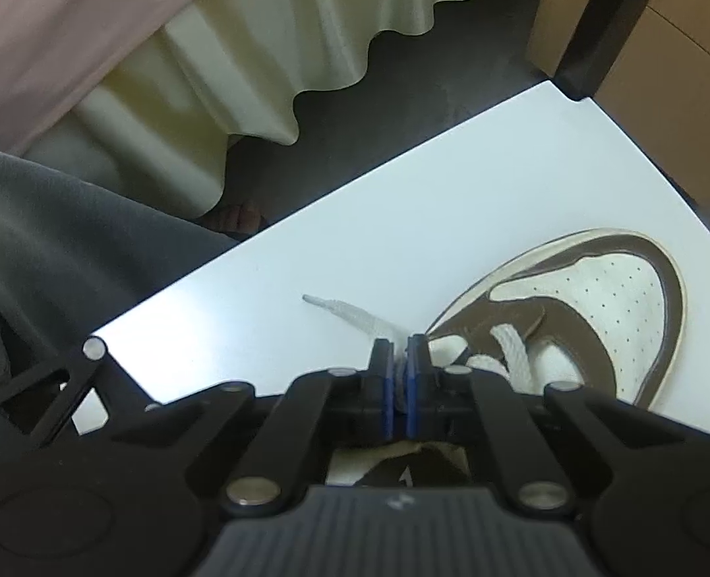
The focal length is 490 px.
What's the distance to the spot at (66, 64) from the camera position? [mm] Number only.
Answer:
308
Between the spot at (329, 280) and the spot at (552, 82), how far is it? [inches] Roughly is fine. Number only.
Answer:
8
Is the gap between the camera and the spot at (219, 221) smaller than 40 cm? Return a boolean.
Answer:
false
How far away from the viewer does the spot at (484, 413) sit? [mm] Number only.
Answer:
82
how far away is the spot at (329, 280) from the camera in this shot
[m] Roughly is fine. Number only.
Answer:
0.26
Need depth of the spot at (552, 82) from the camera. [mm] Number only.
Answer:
285
